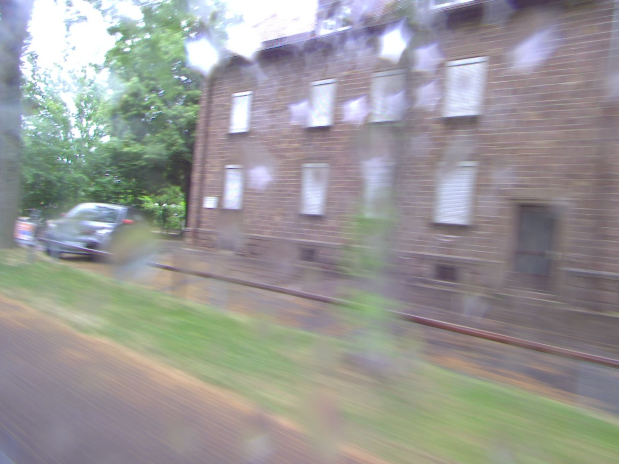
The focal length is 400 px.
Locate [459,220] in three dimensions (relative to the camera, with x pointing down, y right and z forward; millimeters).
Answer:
(-339, 4695, 12332)

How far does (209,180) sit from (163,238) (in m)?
7.94

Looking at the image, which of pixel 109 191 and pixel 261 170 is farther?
pixel 109 191

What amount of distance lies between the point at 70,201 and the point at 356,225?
15.3 metres

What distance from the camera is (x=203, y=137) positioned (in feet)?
63.8

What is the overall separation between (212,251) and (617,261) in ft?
49.1

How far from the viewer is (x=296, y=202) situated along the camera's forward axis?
16092 mm

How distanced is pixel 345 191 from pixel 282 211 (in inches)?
117

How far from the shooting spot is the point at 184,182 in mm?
28773

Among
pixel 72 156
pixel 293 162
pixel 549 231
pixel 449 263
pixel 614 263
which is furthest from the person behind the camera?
pixel 72 156

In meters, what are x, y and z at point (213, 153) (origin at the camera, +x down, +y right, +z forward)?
(-3.46, -4.39, 19.03)

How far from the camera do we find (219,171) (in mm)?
18715

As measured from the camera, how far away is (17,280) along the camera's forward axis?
704 cm

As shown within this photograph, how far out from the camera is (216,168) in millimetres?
18812

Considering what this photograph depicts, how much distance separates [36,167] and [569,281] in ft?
71.3

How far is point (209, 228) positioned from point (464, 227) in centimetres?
1151

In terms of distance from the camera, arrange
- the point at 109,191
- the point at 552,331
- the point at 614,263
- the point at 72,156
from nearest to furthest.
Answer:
the point at 552,331 < the point at 614,263 < the point at 72,156 < the point at 109,191

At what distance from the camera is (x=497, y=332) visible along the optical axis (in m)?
6.93

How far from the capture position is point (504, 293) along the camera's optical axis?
11.4 metres

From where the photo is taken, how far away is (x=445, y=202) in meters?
12.6

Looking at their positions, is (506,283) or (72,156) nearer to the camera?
(506,283)

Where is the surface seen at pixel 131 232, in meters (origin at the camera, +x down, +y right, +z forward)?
(0.02, -5.12, 12.07)

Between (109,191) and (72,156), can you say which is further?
(109,191)
